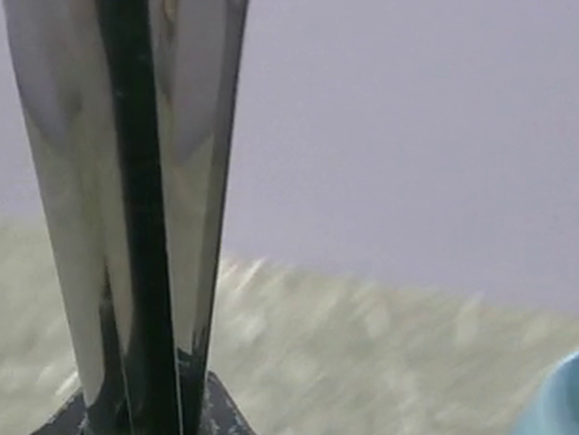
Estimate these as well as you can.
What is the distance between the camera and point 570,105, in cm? 53.9
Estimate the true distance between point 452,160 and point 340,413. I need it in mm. 201
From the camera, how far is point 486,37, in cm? 50.8
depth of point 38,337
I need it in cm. 46.8
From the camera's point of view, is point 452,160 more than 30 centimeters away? yes
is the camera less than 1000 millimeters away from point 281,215 yes
